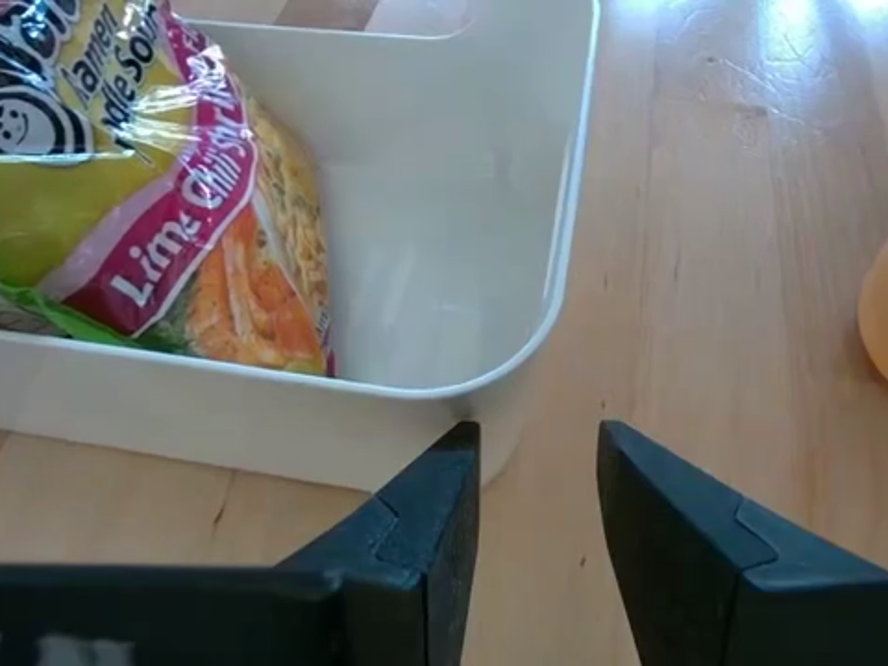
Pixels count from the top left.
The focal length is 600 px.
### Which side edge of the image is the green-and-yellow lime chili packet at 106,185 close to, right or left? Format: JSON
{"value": "left"}

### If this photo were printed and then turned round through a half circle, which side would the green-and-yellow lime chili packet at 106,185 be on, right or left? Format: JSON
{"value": "right"}

